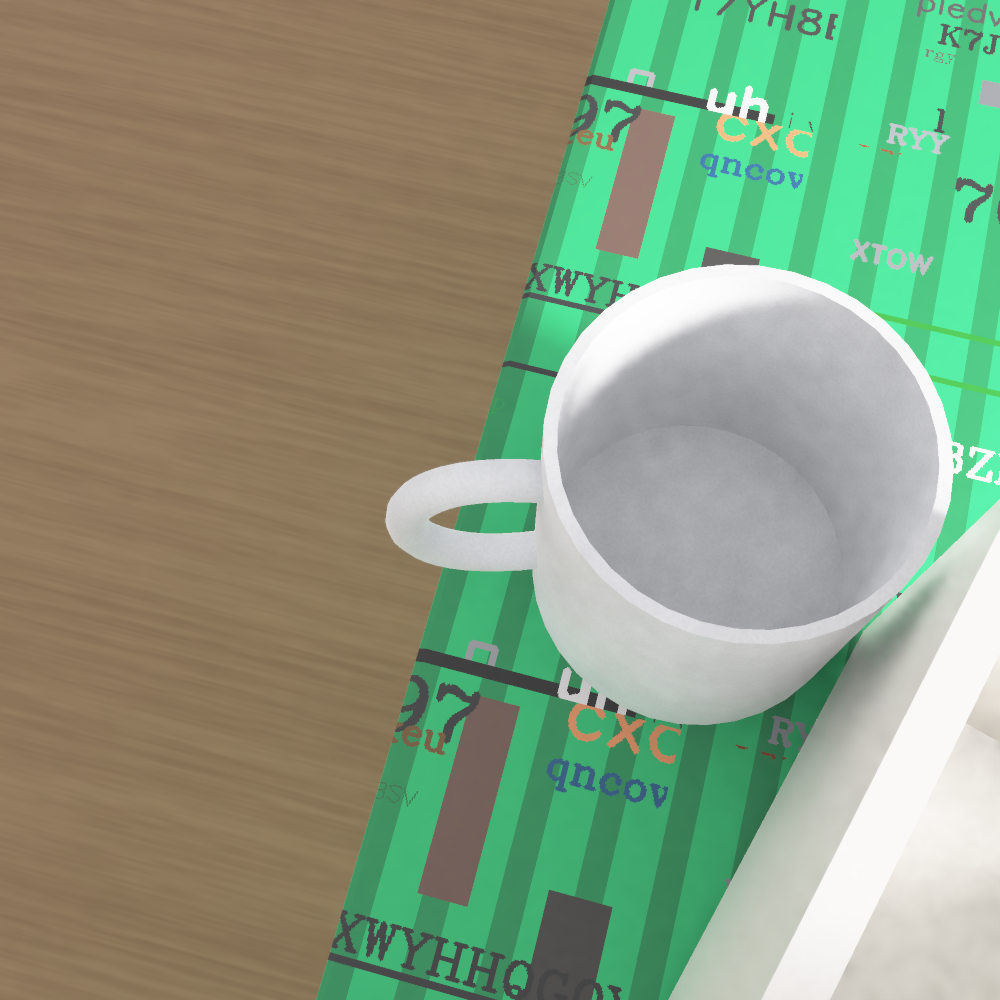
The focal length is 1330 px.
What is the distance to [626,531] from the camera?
36.9 cm

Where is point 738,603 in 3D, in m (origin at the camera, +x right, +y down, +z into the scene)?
(0.065, 0.028, 0.362)

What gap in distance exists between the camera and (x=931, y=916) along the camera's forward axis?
0.334 m

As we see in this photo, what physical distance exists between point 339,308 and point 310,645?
296mm

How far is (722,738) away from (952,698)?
0.124m

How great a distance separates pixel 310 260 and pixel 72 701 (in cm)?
42.0

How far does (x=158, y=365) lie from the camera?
3.688ft

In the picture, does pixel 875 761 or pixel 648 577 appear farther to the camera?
pixel 648 577

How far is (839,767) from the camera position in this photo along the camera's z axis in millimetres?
272

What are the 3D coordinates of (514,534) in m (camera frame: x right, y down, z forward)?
(0.004, 0.009, 0.347)

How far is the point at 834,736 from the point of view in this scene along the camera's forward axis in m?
0.304

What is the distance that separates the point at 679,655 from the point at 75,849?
2.671 feet

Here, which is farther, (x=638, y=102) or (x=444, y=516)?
(x=444, y=516)

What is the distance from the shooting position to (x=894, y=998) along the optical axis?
1.074 ft

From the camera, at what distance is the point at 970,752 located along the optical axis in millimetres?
348

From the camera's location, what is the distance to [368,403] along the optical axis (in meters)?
1.113

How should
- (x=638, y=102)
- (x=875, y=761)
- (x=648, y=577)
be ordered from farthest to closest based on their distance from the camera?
(x=638, y=102)
(x=648, y=577)
(x=875, y=761)
